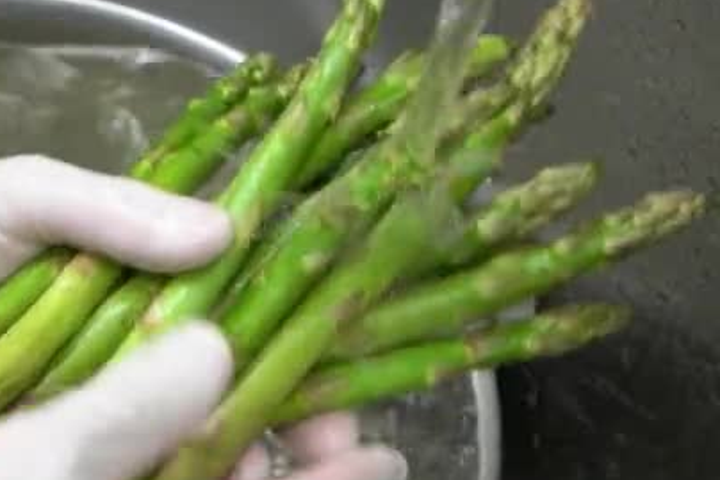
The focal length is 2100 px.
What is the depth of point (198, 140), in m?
0.720
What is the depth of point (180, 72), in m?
0.909
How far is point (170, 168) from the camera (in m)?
0.709
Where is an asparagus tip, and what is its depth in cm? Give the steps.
Position in the image: (578, 327)
Edge pixels: (530, 343), (630, 311)
Span in the image = sqrt((630 - 530)^2 + (343 - 311)^2) = 105 px
Real span: about 3.5 cm
Depth = focal length * real span / span in the image = 2100 * 3.5 / 105 = 70.0 cm
